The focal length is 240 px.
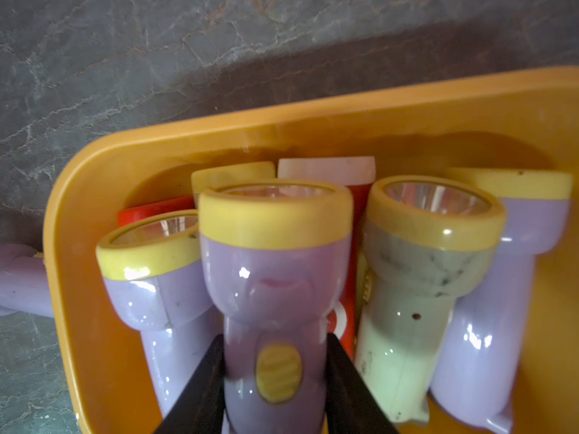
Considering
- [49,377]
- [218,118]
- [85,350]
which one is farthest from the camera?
[49,377]

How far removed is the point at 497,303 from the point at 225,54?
189mm

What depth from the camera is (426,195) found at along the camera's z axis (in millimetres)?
106

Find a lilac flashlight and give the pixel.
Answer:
(273, 263)

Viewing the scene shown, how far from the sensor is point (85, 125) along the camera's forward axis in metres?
0.16

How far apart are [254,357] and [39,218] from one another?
0.710 ft

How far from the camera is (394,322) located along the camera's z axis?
10.8cm

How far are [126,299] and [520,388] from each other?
19.6 cm

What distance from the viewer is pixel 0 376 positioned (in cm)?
19.8

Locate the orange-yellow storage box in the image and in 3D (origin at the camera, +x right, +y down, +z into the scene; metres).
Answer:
(191,132), at (-0.037, -0.030, 0.090)

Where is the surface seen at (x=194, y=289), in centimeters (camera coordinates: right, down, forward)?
(-3.4, 2.4, 8.6)

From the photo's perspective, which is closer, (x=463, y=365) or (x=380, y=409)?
(x=380, y=409)

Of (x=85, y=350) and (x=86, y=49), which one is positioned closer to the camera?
(x=85, y=350)

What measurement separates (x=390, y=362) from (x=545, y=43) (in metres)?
0.17

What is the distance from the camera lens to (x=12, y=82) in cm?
16.2

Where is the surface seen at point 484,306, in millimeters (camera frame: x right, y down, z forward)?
(87, 37, 118)

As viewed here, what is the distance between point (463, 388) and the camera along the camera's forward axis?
0.411 feet

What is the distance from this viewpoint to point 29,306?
144 millimetres

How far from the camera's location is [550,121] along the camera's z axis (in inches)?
3.82
